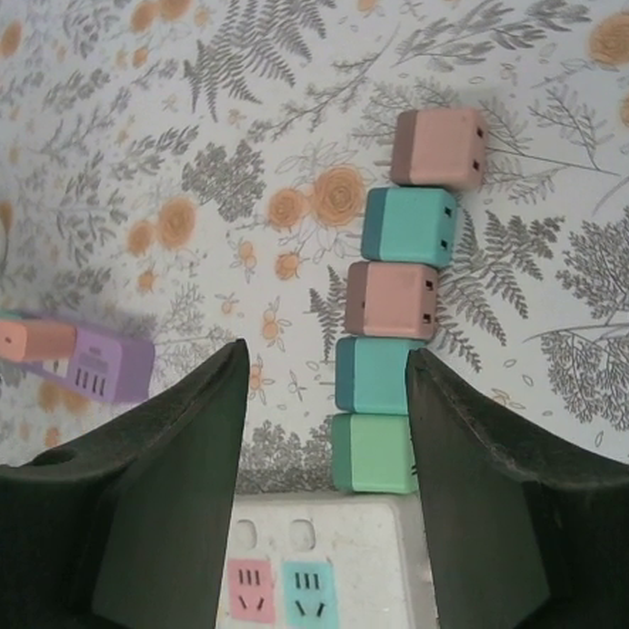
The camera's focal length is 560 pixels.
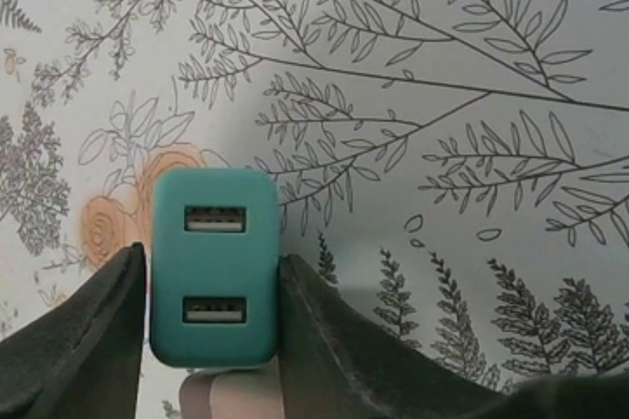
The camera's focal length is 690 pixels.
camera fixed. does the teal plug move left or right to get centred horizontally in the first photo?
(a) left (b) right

(a) left

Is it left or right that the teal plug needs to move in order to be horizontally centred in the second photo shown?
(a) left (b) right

(b) right

